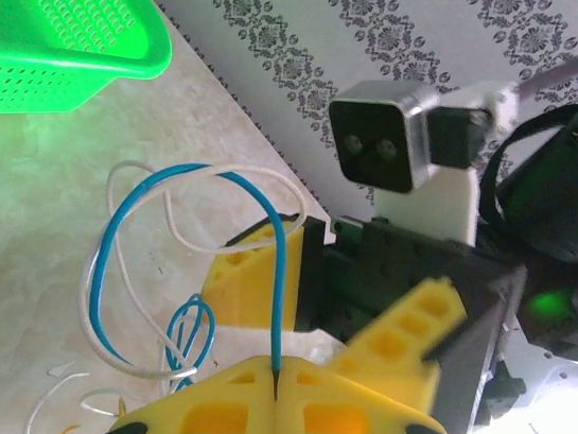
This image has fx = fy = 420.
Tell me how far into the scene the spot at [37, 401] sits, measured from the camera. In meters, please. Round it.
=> 0.22 metres
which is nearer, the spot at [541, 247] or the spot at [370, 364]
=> the spot at [370, 364]
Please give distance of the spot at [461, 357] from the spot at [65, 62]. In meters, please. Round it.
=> 0.25 metres
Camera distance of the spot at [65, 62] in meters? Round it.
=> 0.24 metres
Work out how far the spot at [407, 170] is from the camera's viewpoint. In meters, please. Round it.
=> 0.17 metres
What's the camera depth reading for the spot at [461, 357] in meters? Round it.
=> 0.13 metres
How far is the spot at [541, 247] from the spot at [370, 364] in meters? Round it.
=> 0.14 metres
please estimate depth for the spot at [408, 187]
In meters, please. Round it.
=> 0.17 metres
